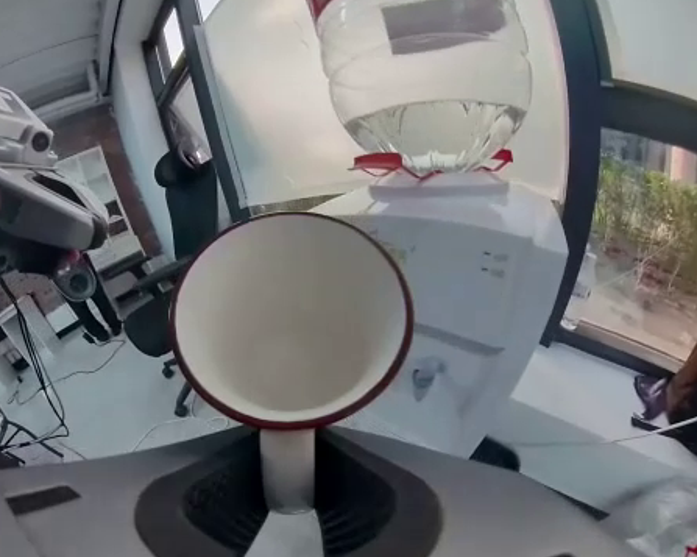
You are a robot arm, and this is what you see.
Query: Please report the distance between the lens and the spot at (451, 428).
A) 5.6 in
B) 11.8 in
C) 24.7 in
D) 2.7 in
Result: B
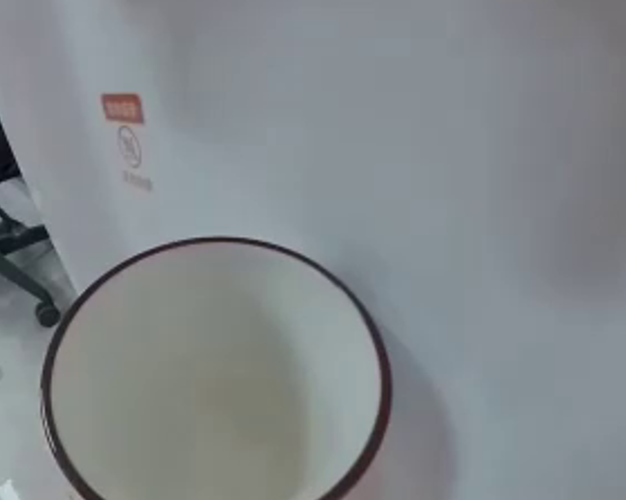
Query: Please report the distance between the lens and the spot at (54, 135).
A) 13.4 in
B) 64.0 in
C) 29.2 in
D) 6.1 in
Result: D
